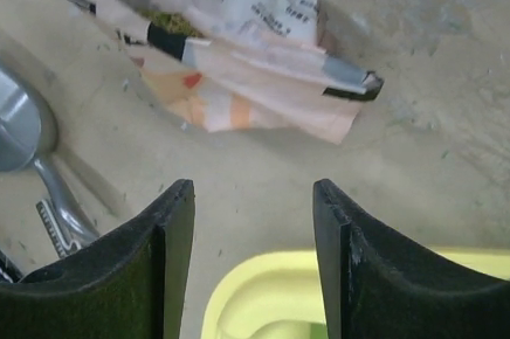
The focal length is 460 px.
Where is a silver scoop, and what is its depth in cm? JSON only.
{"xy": [8, 122], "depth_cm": 45.3}
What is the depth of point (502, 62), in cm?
34.0
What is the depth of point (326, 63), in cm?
24.1
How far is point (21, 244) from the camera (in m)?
0.465
